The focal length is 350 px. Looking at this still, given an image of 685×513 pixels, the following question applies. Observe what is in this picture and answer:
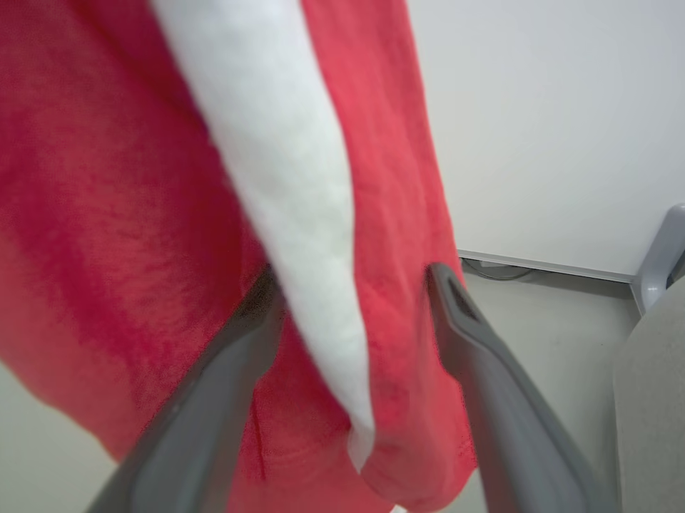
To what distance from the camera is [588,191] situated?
546mm

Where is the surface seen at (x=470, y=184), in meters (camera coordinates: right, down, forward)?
(0.233, -0.132, 0.621)

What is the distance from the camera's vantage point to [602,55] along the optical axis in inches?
16.96

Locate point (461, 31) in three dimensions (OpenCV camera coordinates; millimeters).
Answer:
(170, -324, 482)

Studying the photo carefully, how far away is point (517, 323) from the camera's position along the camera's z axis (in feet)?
2.141

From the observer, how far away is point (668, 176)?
484mm

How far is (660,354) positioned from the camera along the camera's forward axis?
32.8cm

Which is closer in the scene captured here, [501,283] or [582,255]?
[582,255]

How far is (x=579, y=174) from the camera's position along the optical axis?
536mm

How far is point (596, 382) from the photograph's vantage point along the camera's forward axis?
543 mm

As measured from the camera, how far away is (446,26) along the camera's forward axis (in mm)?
485

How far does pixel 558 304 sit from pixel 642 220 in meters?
0.217

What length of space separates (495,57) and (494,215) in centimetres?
27.1

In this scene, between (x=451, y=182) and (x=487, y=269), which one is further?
(x=487, y=269)

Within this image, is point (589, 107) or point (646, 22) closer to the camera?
point (646, 22)

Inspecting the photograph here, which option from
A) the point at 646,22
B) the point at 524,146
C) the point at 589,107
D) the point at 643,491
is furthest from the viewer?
the point at 524,146

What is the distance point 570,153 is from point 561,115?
0.064 metres

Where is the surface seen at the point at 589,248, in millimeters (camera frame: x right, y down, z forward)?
(451, -15, 606)

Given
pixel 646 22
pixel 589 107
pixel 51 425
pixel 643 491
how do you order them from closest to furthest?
1. pixel 643 491
2. pixel 646 22
3. pixel 589 107
4. pixel 51 425

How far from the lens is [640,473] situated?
0.993 feet

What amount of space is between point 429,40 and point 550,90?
0.631 feet

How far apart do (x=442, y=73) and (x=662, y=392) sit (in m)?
0.494

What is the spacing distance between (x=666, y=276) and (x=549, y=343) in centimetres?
23.9
